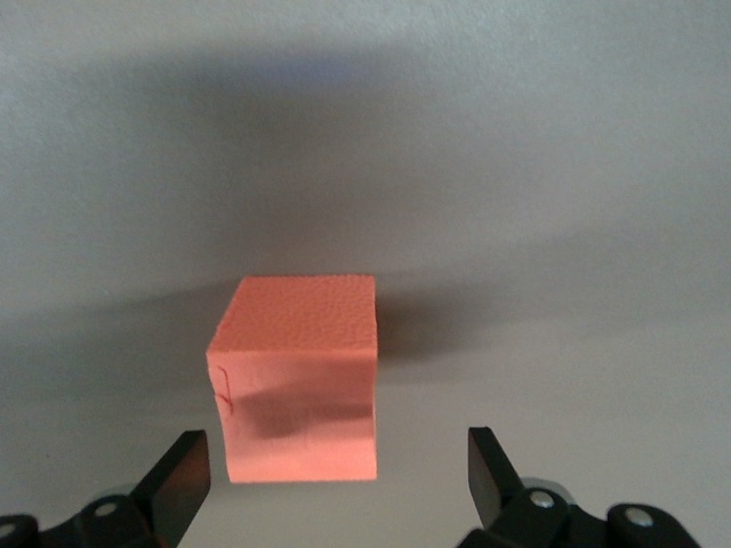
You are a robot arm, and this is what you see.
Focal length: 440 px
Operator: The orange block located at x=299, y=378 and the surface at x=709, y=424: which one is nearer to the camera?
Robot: the orange block located at x=299, y=378
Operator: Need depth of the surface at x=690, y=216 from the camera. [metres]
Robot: roughly 0.20 m
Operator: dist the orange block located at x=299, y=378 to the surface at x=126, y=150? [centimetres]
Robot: roughly 12 cm
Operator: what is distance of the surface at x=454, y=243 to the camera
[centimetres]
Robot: roughly 20 cm
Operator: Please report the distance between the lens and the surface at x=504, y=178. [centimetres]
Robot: roughly 19 cm
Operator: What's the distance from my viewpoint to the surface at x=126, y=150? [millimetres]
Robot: roughly 180 mm
